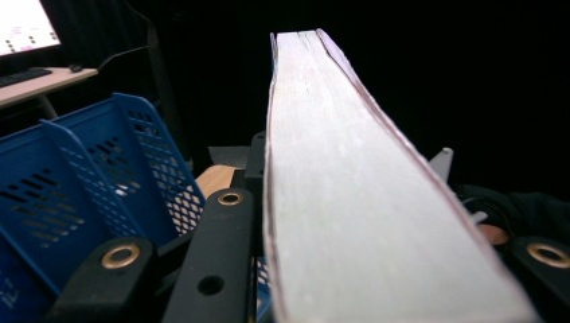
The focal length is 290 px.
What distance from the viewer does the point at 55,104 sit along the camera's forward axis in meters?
1.826

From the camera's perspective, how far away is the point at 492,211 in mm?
347

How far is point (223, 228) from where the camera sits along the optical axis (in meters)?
0.067

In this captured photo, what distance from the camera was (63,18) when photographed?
191.7cm

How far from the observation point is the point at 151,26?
1.243 meters

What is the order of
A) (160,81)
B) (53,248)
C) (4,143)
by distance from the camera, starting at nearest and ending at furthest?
(4,143) < (53,248) < (160,81)

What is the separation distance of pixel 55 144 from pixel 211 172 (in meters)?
0.376

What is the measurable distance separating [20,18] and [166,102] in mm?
946

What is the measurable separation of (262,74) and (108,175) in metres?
1.003

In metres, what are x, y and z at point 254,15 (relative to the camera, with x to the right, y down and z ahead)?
(-0.121, -0.586, 1.165)

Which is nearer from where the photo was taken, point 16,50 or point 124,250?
point 124,250

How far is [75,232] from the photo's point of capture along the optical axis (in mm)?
360

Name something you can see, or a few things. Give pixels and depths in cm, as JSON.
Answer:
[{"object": "blue slotted file rack", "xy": [81, 195], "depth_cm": 35.4}]

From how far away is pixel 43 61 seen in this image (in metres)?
1.720

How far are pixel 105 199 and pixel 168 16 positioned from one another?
1181 millimetres

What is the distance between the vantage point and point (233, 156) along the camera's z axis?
1.606 m

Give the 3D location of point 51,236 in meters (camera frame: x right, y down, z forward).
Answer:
(-0.275, 0.088, 0.341)

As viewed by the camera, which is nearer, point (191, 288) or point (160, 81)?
point (191, 288)
